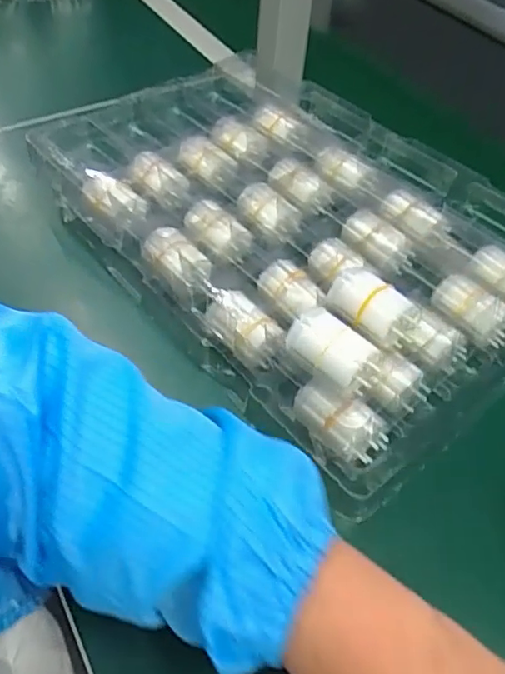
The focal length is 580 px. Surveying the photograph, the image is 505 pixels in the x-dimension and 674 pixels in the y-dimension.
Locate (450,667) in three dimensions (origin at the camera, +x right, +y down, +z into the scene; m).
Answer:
(0.080, 0.134, 0.238)

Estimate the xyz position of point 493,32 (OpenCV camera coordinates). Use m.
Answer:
(0.404, -0.510, 0.974)

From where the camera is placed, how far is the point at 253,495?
0.26 metres

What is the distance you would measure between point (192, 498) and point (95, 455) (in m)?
0.05

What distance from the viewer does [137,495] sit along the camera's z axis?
26.0 centimetres

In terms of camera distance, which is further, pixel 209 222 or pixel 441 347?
pixel 209 222

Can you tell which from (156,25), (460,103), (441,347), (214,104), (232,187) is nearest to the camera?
(441,347)

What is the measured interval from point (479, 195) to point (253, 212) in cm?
20.5

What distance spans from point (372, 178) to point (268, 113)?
0.484 feet

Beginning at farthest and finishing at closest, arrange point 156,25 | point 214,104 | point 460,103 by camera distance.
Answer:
point 460,103 → point 156,25 → point 214,104

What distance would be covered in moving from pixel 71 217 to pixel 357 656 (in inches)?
17.50

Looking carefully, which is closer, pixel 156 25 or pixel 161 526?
pixel 161 526

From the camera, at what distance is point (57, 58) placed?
0.93 m

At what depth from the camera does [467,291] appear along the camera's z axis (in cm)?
47.0

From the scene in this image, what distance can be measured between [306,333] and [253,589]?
0.18 m

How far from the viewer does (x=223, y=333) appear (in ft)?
1.46

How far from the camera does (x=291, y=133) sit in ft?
2.02

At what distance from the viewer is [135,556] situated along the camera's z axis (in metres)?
0.26

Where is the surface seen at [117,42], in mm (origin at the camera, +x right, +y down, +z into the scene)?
(-218, -475, 929)

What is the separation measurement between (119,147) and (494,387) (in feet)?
1.32

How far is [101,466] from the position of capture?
0.875 feet

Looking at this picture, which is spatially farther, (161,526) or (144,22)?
(144,22)

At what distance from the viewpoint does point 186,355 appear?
1.540 feet
